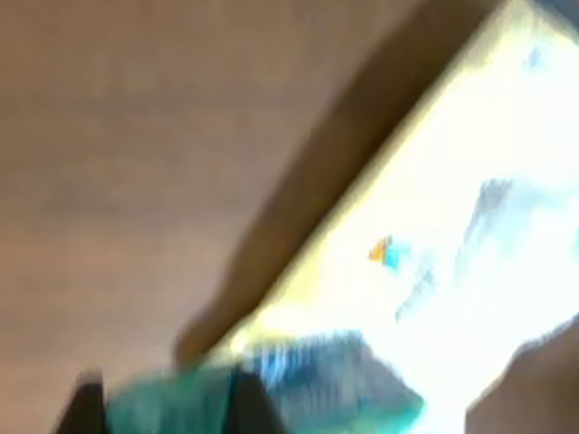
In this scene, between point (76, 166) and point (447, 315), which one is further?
point (447, 315)

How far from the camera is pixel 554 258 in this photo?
30.7 centimetres

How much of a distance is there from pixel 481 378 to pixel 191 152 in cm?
15.5

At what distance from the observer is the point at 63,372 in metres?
0.252

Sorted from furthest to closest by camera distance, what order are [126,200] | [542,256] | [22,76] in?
[542,256] → [126,200] → [22,76]

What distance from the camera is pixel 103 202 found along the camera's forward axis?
0.826ft

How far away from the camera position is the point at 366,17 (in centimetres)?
30.2

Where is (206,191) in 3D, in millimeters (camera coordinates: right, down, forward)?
(-34, -10, 273)

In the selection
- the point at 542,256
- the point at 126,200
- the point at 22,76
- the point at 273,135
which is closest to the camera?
the point at 22,76

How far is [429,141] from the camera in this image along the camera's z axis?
297 mm

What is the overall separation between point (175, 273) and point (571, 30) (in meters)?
0.201

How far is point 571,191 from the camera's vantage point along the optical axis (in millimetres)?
317

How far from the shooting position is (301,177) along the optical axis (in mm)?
295

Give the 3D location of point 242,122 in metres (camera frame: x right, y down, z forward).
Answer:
(-0.020, -0.039, 0.277)

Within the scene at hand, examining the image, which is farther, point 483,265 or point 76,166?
point 483,265

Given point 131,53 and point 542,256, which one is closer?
point 131,53

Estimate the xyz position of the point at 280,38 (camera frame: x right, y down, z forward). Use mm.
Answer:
(-4, -74, 282)

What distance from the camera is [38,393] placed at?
0.248 metres

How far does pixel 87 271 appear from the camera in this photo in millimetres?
252

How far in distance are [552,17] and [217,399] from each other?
0.281m

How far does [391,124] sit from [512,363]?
0.477 ft

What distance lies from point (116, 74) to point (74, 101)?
1.9cm

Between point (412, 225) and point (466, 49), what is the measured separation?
0.084m
